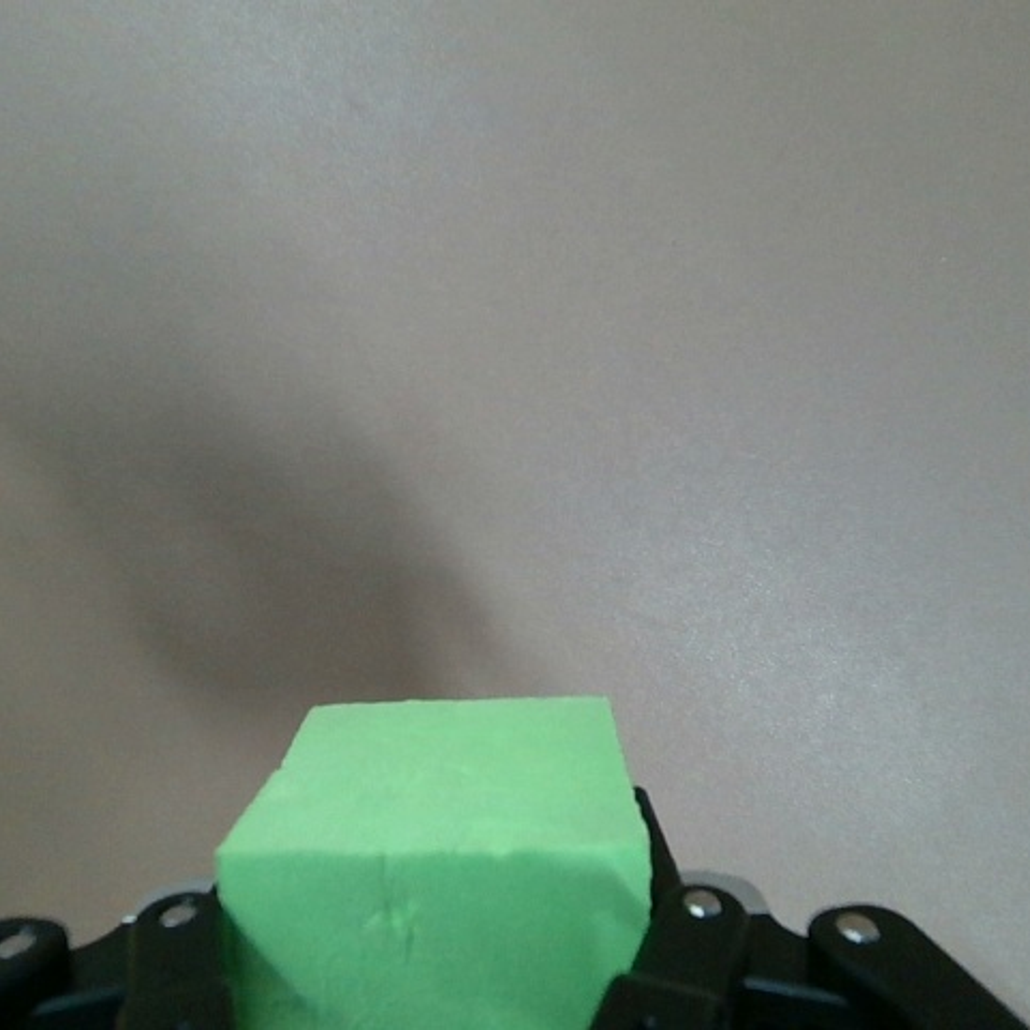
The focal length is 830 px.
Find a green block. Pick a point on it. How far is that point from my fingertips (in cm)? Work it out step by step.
Where the fingertips would meet: at (463, 820), depth ≈ 16.4 cm
Green block: at (438, 863), depth ≈ 10.7 cm
Forward = object depth - fingertip depth = 10.7 - 16.4 = -5.7 cm
Right of the fingertips ≈ 0.1 cm
Down from the fingertips ≈ -1.5 cm
Total distance = √(forward² + right² + down²) = √((-5.7)² + 0.1² + (-1.5)²) = 5.9 cm
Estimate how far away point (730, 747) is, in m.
0.27
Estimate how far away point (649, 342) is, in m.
0.27
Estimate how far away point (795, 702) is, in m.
0.27
